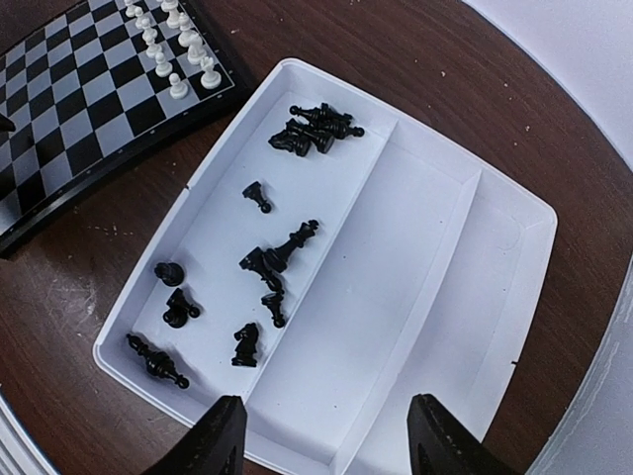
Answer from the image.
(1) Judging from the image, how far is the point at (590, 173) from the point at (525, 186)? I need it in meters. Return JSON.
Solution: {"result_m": 0.129}
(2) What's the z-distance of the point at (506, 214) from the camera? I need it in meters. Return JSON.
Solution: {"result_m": 0.276}
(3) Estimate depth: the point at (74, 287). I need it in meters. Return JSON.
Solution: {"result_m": 0.221}
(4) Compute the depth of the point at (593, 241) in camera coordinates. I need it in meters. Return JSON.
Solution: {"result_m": 0.291}
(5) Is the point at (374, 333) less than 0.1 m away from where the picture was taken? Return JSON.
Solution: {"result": false}
